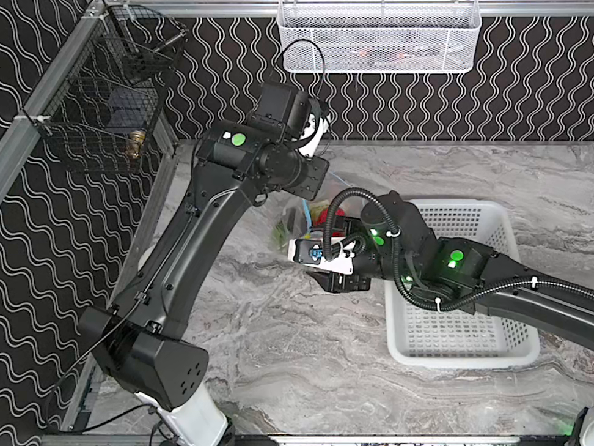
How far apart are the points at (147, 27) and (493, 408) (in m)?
1.053
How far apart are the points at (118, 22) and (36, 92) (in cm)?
27.6
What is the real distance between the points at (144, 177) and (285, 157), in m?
0.760
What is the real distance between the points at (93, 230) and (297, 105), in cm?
60.4
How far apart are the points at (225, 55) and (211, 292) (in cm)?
54.6
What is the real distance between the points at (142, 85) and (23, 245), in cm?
38.1
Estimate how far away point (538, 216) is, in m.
1.076
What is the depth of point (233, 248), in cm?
102.9
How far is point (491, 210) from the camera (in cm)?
97.7
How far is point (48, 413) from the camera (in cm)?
80.3
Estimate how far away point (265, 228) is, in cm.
106.5
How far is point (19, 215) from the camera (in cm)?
73.6
